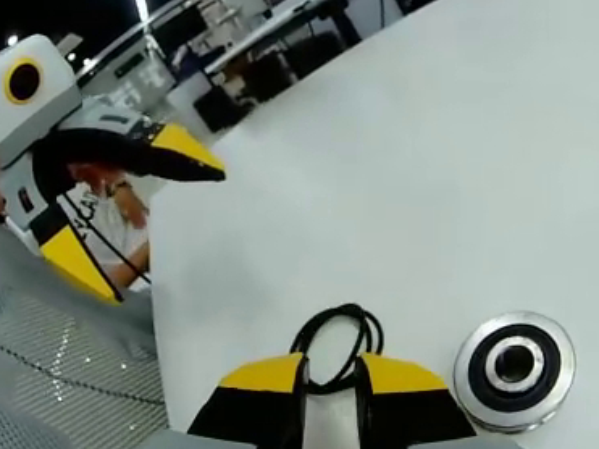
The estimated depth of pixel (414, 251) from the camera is 7 inches.
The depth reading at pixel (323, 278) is 8 inches.
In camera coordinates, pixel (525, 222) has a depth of 6 inches.
